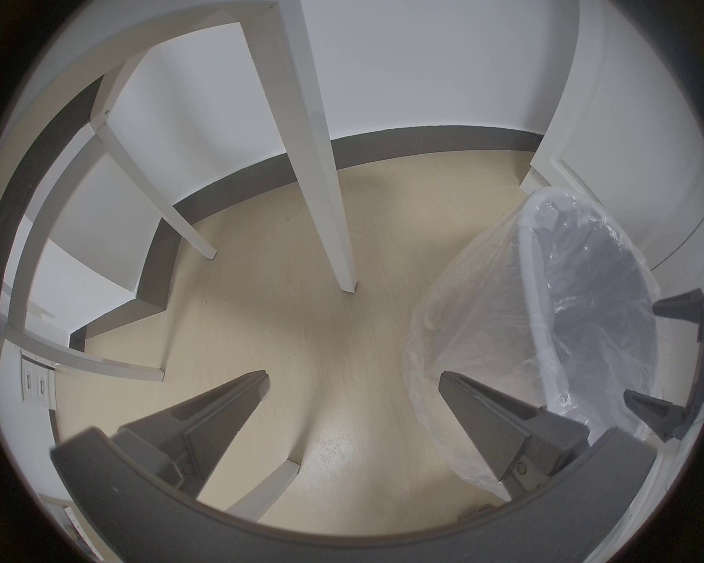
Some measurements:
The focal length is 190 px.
Operator: Roughly how far is the point at (254, 361) from the point at (244, 267) in the actual scene? Report lengths in millimetres.
Robot: 209 mm.
Operator: Compute the depth of the point at (244, 267) in camera coordinates. Report lengths in millimetres.
Robot: 391 mm.
Operator: I'd like the distance from the camera to the point at (287, 274). Report lengths in millimetres.
Robot: 371 mm.
Operator: The point at (254, 361) further away than the point at (205, 159)?
Robot: Nope.
Operator: What's the spatial distance between the point at (287, 274) and the point at (205, 159)? Report lengths in millimetres.
Robot: 382 mm.
